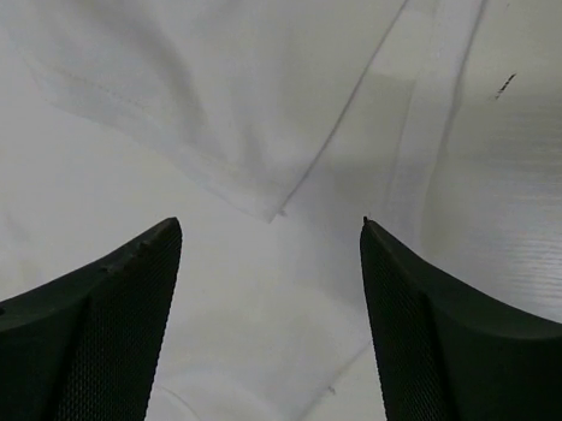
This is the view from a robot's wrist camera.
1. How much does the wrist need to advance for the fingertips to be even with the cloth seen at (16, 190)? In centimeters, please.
7.3cm.
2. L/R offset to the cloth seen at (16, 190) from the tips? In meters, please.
0.142m left.
